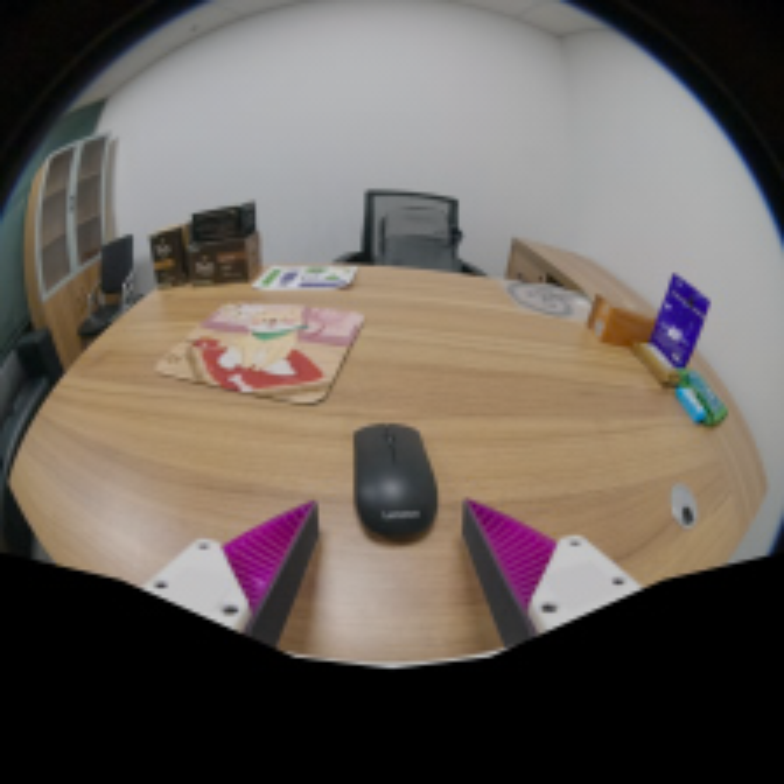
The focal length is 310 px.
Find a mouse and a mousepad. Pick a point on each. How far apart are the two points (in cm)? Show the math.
Mouse: at (397, 495), depth: about 19.8 cm
Mousepad: at (281, 351), depth: about 36.5 cm
Difference across the image: about 18.5 cm
Depth difference = 36.5 - 19.8 = 16.7 cm
Distance = sqrt(difference across the image^2 + depth difference^2) = sqrt(18.5^2 + 16.7^2) = 24.9 cm
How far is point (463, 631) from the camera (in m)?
0.15
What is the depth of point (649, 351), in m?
0.43
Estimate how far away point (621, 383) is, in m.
0.38
